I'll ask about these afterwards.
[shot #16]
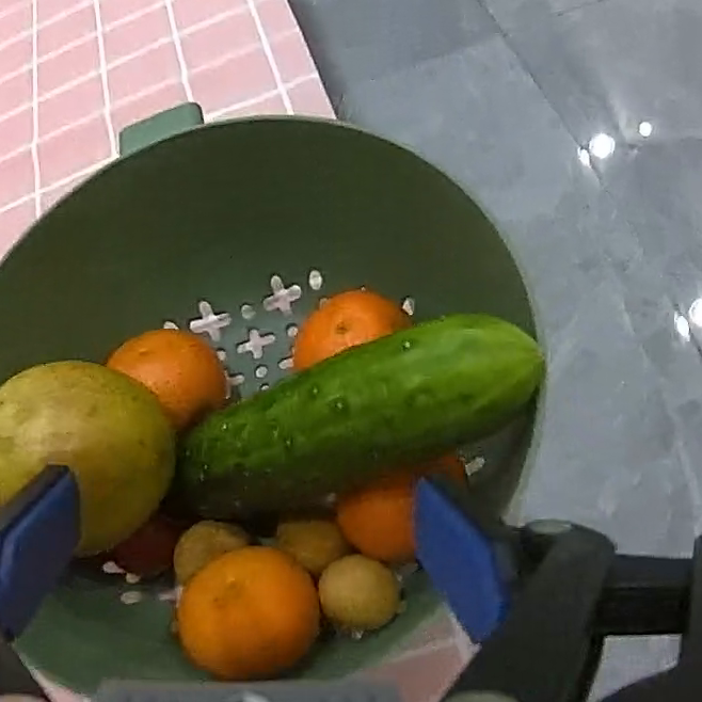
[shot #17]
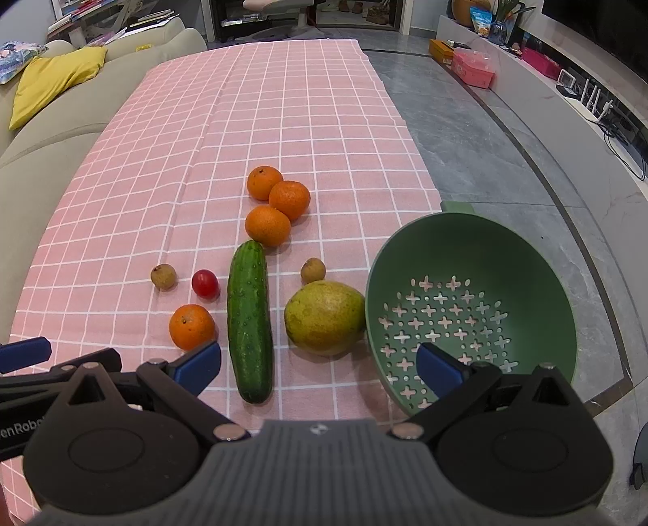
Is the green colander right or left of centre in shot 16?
left

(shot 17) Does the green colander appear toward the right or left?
right

